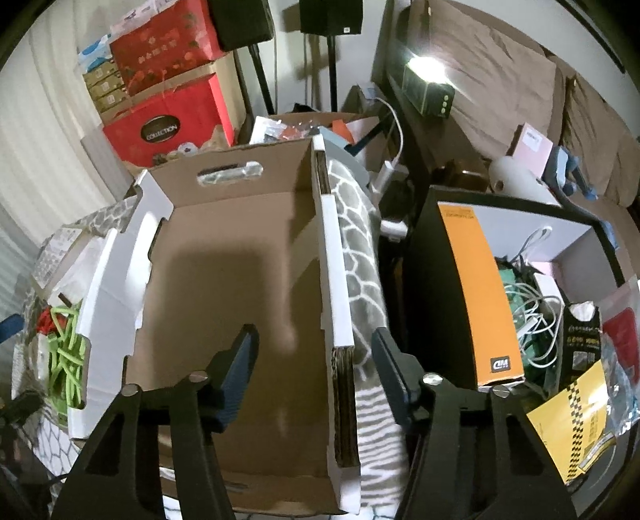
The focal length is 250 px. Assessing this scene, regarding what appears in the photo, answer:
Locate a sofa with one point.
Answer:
(499, 100)

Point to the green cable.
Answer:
(66, 352)

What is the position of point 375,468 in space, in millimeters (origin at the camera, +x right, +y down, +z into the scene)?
(38, 129, 114)

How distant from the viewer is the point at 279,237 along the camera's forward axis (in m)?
0.21

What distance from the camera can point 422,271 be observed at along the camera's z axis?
190 mm

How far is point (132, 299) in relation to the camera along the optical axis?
0.557 ft

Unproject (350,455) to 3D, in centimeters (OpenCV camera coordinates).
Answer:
(1.4, 7.8, 7.8)

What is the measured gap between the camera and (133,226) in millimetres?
176

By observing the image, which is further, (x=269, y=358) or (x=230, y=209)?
(x=230, y=209)

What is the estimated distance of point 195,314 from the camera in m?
0.17

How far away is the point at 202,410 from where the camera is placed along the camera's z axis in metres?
0.06

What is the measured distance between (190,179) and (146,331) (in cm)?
14.9

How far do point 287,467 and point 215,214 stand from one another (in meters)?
0.23

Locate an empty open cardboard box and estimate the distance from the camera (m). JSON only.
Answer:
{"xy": [240, 288], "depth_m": 0.184}

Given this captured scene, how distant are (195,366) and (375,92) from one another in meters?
0.88

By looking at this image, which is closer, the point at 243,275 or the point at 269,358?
the point at 269,358

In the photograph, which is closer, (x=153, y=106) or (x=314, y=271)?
(x=314, y=271)

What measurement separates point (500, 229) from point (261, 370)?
0.820ft

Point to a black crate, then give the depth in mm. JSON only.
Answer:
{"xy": [519, 288], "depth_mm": 186}

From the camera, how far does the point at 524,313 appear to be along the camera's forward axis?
0.497 ft

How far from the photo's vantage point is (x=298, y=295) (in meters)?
0.18
